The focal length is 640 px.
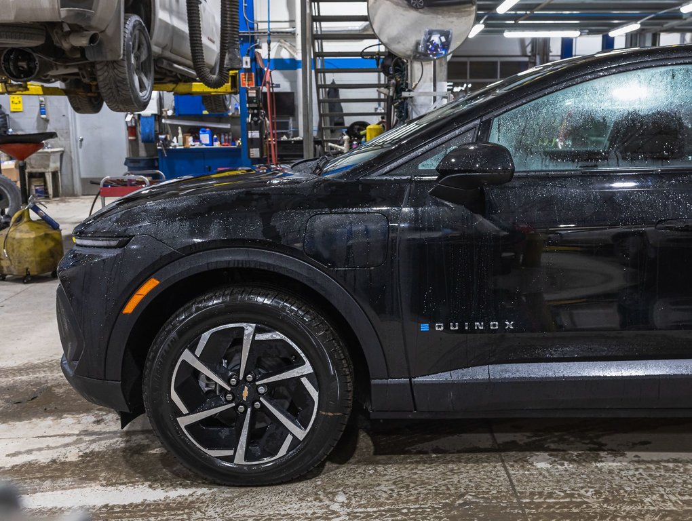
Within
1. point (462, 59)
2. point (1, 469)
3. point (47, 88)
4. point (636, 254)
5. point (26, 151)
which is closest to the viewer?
point (636, 254)

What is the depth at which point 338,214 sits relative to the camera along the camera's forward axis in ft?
7.39

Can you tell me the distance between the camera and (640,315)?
7.27ft

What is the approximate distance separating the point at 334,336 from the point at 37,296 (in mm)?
4310

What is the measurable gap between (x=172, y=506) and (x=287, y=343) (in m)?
0.74

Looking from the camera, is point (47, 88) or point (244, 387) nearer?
point (244, 387)

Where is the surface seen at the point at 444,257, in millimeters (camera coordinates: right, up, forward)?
(342, 11, 2219)

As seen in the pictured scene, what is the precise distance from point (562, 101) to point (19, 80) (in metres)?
5.29

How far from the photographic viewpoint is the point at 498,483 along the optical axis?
2.42 metres

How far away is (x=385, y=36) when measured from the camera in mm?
4855

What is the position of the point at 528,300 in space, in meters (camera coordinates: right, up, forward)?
(0.64, -0.14, 2.21)

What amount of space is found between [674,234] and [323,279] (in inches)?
48.1

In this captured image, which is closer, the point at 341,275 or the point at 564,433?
the point at 341,275

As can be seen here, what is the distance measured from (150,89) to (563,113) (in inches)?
207

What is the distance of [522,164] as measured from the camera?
2.30 m

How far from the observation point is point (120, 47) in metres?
5.40

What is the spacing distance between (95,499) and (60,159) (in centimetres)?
1397

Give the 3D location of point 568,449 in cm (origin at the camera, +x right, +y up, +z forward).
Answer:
(94, -80, 268)

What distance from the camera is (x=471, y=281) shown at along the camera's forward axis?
222 cm

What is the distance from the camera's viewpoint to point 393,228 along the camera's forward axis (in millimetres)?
2225

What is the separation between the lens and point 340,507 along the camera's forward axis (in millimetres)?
2285

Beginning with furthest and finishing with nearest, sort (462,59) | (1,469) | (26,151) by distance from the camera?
(462,59) → (26,151) → (1,469)

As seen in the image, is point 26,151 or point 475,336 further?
point 26,151
